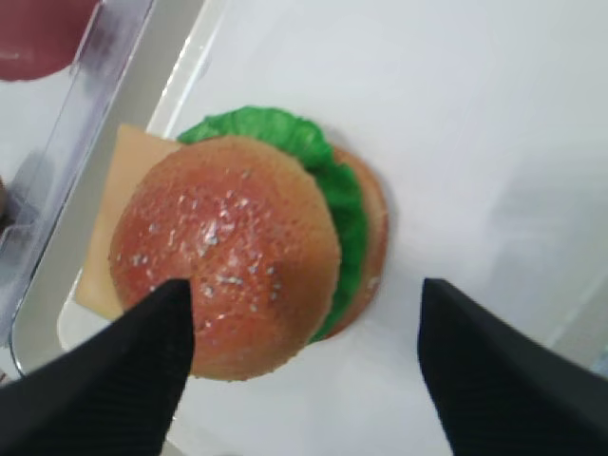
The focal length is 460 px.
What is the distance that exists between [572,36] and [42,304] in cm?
30.8

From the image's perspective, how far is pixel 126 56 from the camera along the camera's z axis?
242mm

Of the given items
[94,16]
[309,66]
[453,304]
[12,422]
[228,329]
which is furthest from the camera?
[94,16]

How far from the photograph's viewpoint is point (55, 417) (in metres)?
0.06

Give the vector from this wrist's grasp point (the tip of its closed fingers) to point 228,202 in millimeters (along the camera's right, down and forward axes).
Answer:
(-26, -29, 32)

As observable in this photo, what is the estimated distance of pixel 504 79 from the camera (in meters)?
0.20

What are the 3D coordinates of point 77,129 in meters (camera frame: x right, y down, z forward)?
(-0.138, -0.050, 0.281)

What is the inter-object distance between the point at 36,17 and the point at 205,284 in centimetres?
17.7

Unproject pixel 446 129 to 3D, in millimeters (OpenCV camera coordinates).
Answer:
(62, -37, 207)

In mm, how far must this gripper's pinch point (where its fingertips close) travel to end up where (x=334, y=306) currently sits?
84

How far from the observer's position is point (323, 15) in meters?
0.22

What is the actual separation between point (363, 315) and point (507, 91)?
0.12 meters

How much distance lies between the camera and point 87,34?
246 mm

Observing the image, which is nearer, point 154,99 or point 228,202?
point 228,202

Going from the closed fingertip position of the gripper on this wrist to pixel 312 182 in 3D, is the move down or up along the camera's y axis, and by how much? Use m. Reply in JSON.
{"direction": "up", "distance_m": 0.036}

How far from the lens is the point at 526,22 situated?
193 millimetres

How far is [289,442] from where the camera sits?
0.24 m

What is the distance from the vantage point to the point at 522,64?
0.640 ft

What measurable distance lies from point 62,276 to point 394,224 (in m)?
0.20

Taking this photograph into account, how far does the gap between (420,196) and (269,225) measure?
8.8cm

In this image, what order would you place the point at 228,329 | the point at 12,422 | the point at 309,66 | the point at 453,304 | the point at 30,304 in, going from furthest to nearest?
the point at 30,304 → the point at 309,66 → the point at 228,329 → the point at 453,304 → the point at 12,422

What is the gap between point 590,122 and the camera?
19.0 cm

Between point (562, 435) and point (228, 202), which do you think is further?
point (228, 202)

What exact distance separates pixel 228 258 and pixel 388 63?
0.397 feet

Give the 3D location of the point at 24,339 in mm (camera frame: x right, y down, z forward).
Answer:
(-170, 76, 282)

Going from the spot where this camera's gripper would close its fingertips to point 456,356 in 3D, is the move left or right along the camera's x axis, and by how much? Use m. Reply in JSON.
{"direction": "right", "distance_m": 0.032}

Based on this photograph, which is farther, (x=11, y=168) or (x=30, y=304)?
(x=11, y=168)
